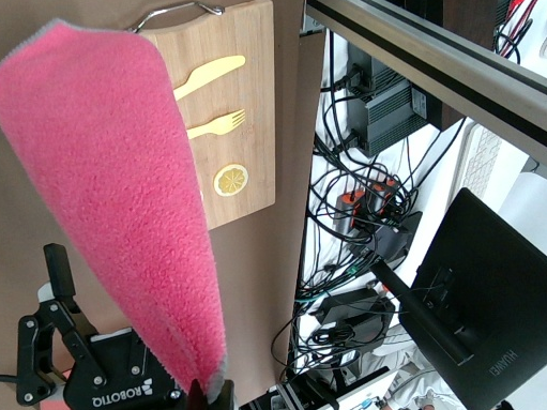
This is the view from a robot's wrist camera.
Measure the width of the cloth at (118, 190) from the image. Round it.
2 inches

